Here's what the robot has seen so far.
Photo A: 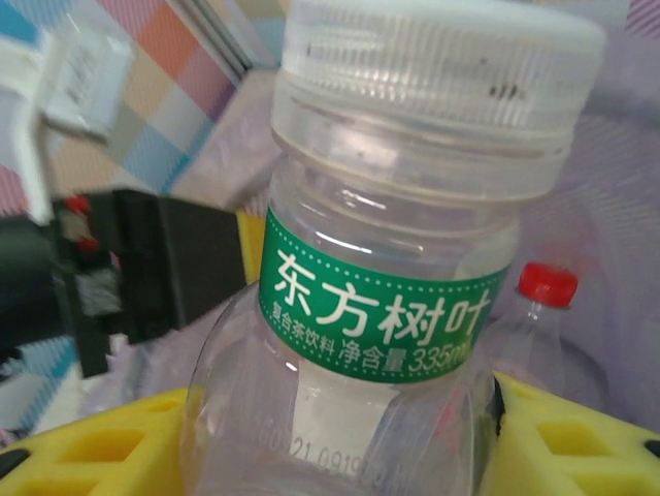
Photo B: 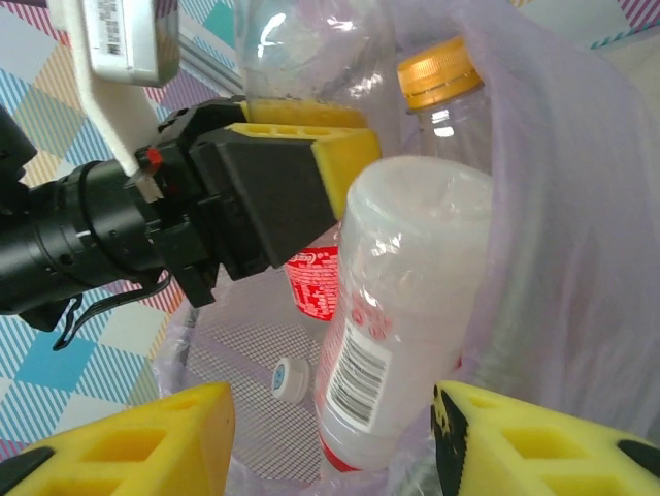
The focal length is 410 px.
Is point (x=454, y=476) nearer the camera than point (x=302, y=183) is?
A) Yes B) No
A
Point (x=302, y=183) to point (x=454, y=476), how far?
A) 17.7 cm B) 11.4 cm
B
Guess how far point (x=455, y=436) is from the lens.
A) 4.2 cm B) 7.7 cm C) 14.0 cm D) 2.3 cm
B
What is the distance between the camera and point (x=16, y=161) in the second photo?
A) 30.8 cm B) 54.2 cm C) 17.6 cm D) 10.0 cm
C
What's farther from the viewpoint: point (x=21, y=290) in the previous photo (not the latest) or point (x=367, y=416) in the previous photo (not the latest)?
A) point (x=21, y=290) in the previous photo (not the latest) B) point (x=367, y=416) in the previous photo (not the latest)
A
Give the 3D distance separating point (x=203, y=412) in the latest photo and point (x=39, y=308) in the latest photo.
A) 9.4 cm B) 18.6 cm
B
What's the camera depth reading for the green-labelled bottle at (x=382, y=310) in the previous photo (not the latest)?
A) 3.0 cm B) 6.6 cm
B
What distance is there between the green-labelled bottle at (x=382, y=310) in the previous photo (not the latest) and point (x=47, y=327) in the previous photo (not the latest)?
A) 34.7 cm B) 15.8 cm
B
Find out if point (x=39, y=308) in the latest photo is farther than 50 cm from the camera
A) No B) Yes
A
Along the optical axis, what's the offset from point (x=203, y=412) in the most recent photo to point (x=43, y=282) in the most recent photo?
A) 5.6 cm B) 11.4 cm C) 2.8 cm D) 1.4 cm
B
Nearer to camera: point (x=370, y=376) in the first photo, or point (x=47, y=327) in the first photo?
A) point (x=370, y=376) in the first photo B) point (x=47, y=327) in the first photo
A
